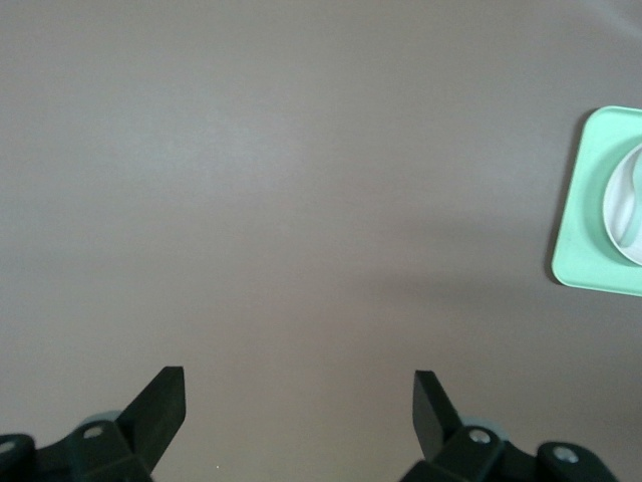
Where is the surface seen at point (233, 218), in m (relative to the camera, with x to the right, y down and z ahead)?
(-0.140, -0.041, 0.599)

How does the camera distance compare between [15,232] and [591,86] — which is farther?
[15,232]

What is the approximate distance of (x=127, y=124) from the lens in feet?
1.911

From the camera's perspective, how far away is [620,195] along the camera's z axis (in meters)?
0.566

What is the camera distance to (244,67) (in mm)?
566

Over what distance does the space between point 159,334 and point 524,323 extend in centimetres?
58.3

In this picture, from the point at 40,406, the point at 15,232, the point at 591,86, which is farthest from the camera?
the point at 40,406

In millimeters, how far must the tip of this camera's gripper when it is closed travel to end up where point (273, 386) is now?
508

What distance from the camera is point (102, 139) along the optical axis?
0.587m

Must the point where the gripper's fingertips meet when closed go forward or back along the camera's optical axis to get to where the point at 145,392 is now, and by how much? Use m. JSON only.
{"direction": "back", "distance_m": 0.036}

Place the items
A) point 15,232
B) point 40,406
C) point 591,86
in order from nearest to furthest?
point 591,86 → point 15,232 → point 40,406

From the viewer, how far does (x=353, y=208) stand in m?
0.591

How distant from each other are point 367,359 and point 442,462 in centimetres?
54.8

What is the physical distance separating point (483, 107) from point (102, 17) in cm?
56.9

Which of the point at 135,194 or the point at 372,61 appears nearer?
the point at 372,61

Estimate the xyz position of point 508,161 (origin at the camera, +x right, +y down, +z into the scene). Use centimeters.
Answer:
(27.3, -12.5, 57.4)

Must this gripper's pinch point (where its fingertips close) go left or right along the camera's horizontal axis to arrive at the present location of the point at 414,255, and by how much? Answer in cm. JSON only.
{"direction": "right", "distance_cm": 15.0}

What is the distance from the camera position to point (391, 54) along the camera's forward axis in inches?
21.91

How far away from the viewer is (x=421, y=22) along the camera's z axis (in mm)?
549

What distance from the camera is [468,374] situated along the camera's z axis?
0.623 m

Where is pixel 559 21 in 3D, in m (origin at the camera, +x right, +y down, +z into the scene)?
(0.331, -0.315, 0.543)

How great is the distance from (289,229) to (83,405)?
18.30 inches

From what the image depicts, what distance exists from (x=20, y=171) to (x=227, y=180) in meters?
0.324

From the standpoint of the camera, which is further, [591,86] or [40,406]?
[40,406]

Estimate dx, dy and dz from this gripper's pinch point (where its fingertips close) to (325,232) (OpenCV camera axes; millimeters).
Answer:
(12, -82, 433)

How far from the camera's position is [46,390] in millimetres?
652

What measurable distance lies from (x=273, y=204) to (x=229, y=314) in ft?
0.626
